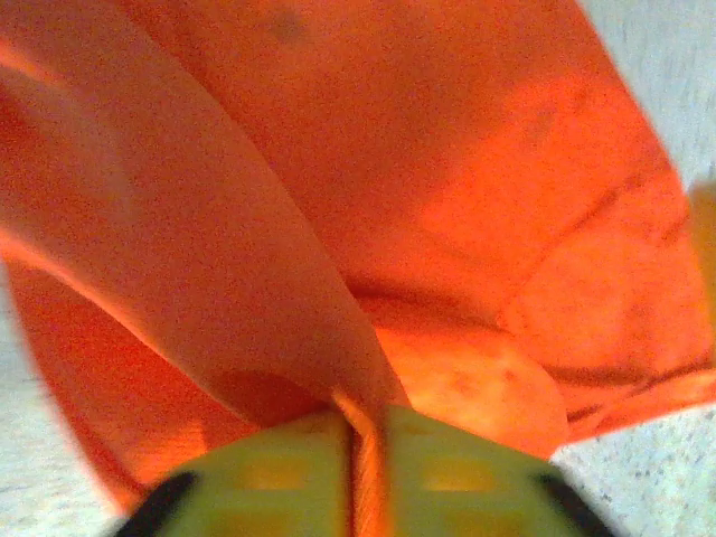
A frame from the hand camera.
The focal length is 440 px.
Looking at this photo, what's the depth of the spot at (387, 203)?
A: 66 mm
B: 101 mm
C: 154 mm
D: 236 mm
D: 236 mm

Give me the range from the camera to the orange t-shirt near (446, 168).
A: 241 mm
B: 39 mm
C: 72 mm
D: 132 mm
A: 241 mm

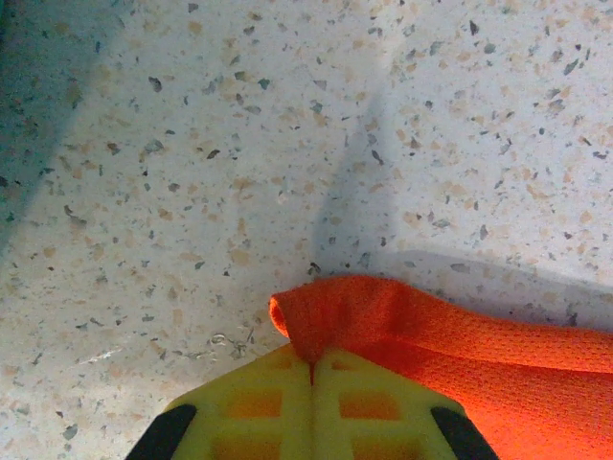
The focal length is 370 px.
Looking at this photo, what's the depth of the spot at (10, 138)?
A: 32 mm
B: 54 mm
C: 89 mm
C: 89 mm

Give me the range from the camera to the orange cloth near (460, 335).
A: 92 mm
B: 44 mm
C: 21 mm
A: 92 mm

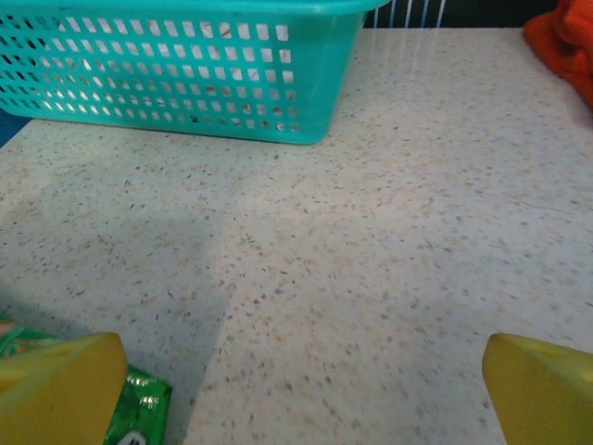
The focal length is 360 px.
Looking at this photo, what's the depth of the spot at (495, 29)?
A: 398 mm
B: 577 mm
A: 398 mm

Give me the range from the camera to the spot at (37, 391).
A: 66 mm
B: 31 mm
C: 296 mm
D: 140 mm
A: 66 mm

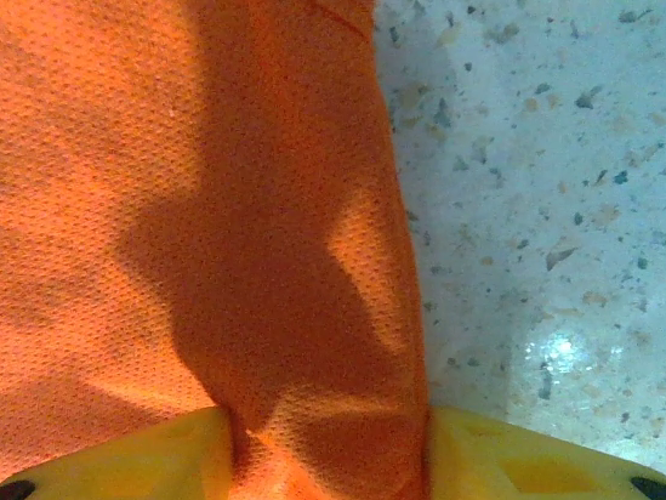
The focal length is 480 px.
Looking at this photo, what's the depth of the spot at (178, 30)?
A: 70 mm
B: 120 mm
A: 70 mm

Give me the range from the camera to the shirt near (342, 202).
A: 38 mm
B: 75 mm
B: 75 mm

